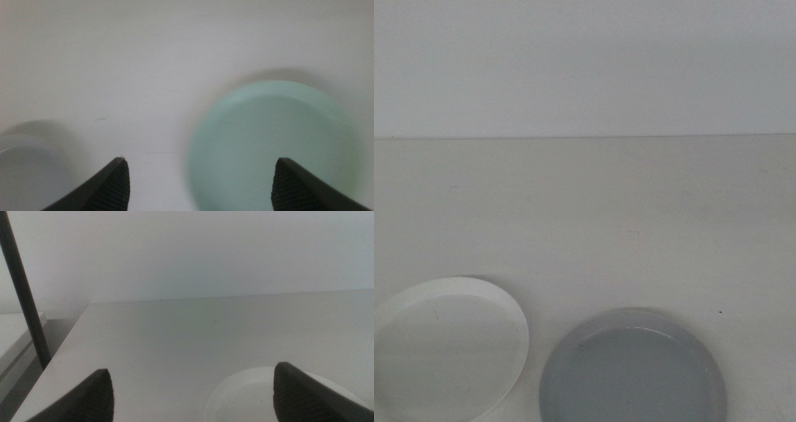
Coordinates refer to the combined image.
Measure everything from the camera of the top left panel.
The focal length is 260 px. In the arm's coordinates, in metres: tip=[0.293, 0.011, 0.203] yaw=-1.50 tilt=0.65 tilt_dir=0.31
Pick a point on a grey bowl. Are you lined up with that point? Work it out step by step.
Grey bowl: at (26, 170)
Going straight down, the gripper lands at: (222, 181)
Error right in the picture ≈ -0.254 m
Error up in the picture ≈ 0.012 m
Picture right, in the arm's axes = (cos(yaw), sin(yaw)) = (cos(-1.50), sin(-1.50)) = (0.071, -0.997)
Picture up, in the arm's axes = (-sin(yaw), cos(yaw)) = (0.997, 0.071)
Move = error right × picture right + error up × picture up = -0.254 × (0.071, -0.997) + 0.012 × (0.997, 0.071) = (-0.006, 0.254) m
New position = tip + move = (0.293, 0.011) + (-0.006, 0.254) = (0.287, 0.265) m
Distance to move = √((-0.006)² + 0.254²) = 0.254 m
Lined up (within 0.02 m)? 0.254 ≥ 0.02, so no
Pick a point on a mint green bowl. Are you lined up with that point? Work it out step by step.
Mint green bowl: at (272, 144)
Going straight down, the gripper lands at: (222, 181)
Error right in the picture ≈ 0.057 m
Error up in the picture ≈ 0.041 m
Picture right, in the arm's axes = (cos(yaw), sin(yaw)) = (cos(-1.50), sin(-1.50)) = (0.071, -0.997)
Picture up, in the arm's axes = (-sin(yaw), cos(yaw)) = (0.997, 0.071)
Move = error right × picture right + error up × picture up = 0.057 × (0.071, -0.997) + 0.041 × (0.997, 0.071) = (0.045, -0.054) m
New position = tip + move = (0.293, 0.011) + (0.045, -0.054) = (0.338, -0.043) m
Distance to move = √(0.045² + (-0.054)²) = 0.070 m
Lined up (within 0.02 m)? 0.070 ≥ 0.02, so no
